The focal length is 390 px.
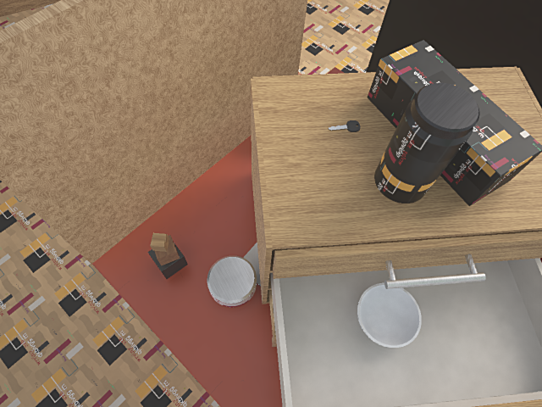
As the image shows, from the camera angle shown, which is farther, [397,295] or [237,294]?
[237,294]

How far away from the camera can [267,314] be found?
0.681 metres

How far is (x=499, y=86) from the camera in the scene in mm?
594

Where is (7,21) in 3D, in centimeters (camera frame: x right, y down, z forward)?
(-152.7, -105.1, 226.7)

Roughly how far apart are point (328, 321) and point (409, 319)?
0.119 metres

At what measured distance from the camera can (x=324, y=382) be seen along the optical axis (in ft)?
1.784

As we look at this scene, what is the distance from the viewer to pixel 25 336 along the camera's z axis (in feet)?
4.797

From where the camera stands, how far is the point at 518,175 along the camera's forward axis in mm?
518

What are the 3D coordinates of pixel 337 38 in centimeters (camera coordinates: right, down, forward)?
(39.1, -96.9, 230.5)

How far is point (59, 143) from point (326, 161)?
436 mm

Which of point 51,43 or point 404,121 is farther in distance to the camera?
point 51,43

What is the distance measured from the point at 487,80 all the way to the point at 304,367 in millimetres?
507

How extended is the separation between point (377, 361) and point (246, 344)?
0.215 meters

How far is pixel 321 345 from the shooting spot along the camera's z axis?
56.7cm

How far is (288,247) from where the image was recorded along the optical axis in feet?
1.511

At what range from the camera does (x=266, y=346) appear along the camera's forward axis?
65.6cm

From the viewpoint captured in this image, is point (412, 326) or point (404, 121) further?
point (412, 326)
